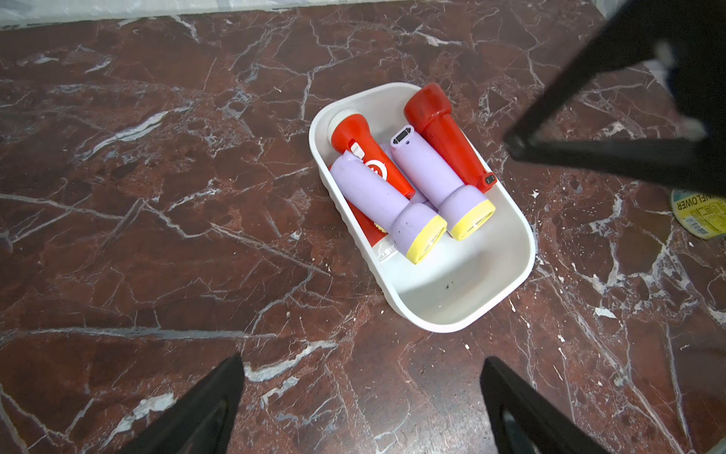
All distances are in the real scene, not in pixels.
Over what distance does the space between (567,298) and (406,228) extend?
0.822 ft

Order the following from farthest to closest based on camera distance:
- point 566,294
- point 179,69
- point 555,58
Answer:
1. point 555,58
2. point 179,69
3. point 566,294

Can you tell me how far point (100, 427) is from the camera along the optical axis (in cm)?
20.9

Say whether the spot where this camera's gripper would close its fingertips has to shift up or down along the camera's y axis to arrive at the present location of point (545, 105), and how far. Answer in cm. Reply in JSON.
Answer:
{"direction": "up", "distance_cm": 9.5}

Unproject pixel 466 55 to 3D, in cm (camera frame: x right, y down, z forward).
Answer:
(18.1, -27.4, 43.8)

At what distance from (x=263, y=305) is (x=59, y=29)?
17.43 inches

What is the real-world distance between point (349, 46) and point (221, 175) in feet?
0.91

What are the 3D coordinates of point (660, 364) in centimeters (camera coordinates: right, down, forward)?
(35.4, 15.4, 30.0)

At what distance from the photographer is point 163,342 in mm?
236

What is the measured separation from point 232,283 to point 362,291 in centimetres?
13.5

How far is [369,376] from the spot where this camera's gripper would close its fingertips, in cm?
18.0

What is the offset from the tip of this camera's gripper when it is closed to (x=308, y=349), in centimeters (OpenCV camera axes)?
(-5.2, 6.4, 15.6)

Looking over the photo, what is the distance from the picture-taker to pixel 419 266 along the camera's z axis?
29.5cm

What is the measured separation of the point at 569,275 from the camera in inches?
12.71

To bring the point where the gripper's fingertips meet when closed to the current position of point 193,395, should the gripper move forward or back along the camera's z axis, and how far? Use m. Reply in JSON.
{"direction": "back", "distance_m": 0.023}

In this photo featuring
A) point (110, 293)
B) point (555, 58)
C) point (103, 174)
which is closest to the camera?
point (110, 293)

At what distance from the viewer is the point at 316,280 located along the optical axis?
275 mm

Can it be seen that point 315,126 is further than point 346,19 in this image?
No

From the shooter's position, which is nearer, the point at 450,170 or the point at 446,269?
the point at 450,170

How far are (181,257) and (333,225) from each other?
16.1 centimetres

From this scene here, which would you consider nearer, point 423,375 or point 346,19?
point 423,375

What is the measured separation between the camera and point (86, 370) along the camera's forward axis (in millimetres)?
221

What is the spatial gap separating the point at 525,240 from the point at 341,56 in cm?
35.2

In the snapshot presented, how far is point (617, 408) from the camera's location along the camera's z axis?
276 mm

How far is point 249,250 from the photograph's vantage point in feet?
0.90

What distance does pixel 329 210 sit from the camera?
0.999 feet

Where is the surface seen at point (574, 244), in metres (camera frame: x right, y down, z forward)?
(0.285, 0.025, 0.339)
